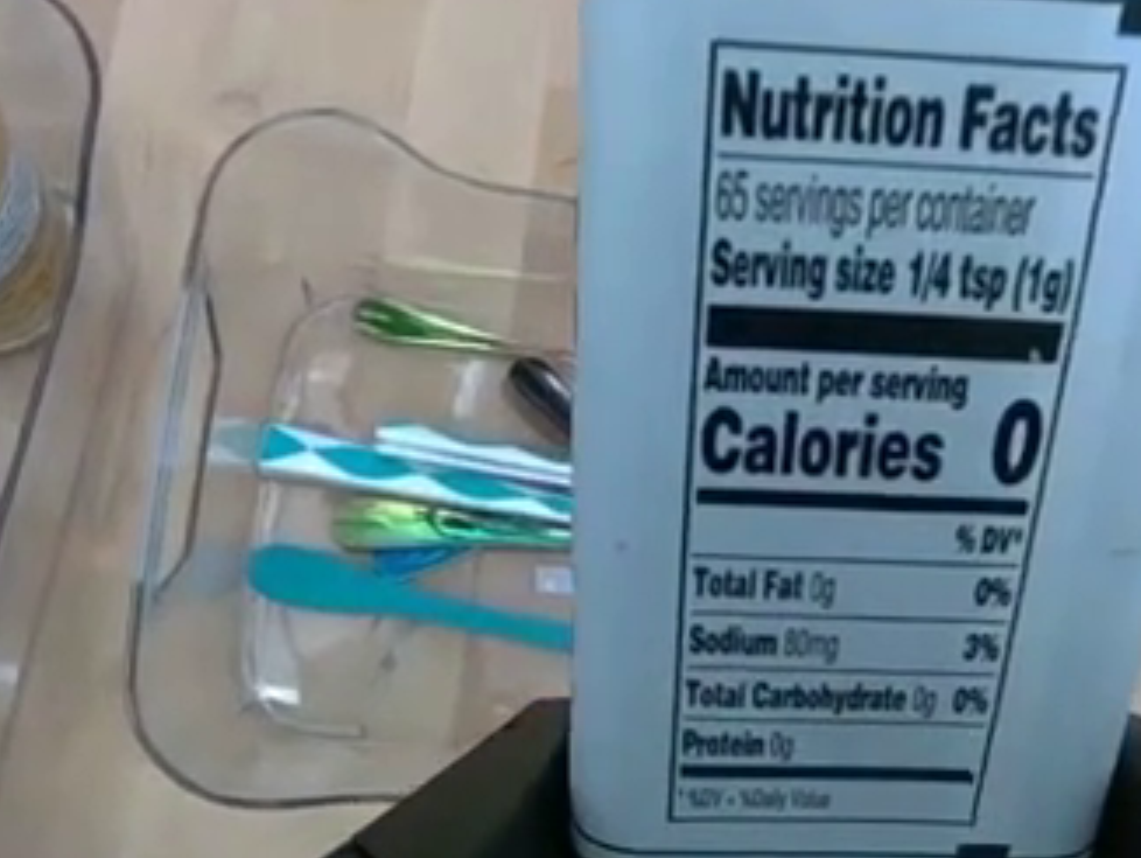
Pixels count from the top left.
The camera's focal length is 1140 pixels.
Not the length, the width: how wide is the nutrition label?
Looks like 2.3 cm.
What's the distance from my viewpoint to the nutrition label?
The depth is 6.6 cm.
